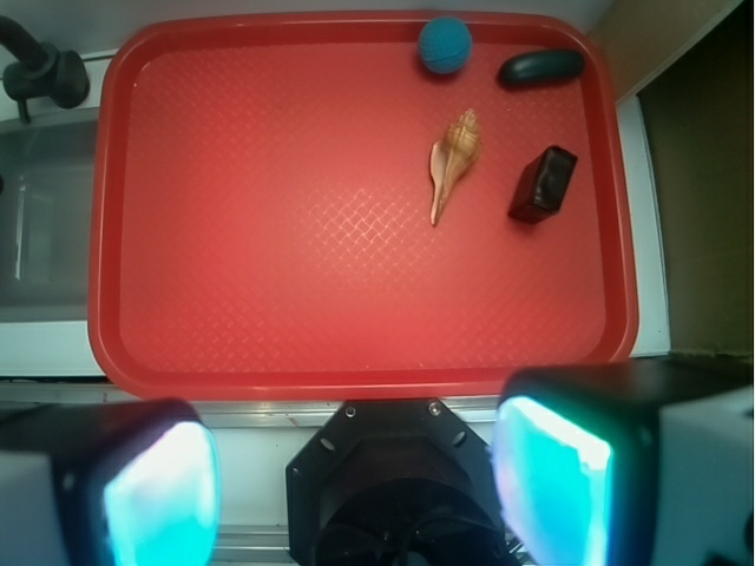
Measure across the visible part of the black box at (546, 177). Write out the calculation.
Physical size ≈ 5.7 cm
Opposite edges: (529, 223), (558, 146)
Size in pixels = sqrt((558 - 529)^2 + (223 - 146)^2) = 82 px
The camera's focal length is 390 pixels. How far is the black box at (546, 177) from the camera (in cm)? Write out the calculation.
Depth = focal length * physical size / size in pixels = 390 * 5.7 / 82 = 27.1 cm
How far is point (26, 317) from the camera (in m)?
0.299
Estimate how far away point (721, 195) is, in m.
0.251
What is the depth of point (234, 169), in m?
0.299
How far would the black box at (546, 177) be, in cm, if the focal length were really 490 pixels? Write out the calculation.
Depth = focal length * physical size / size in pixels = 490 * 5.7 / 82 = 34.1 cm
